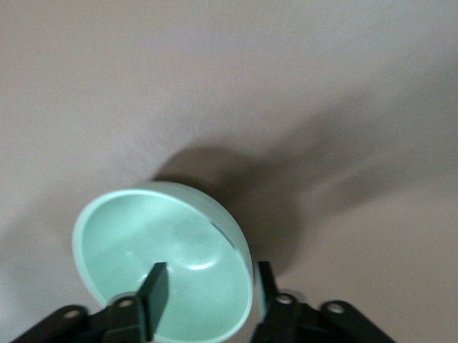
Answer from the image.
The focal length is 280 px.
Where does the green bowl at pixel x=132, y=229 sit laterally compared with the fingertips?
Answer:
left 6 centimetres
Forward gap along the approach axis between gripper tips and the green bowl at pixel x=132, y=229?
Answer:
~5 centimetres
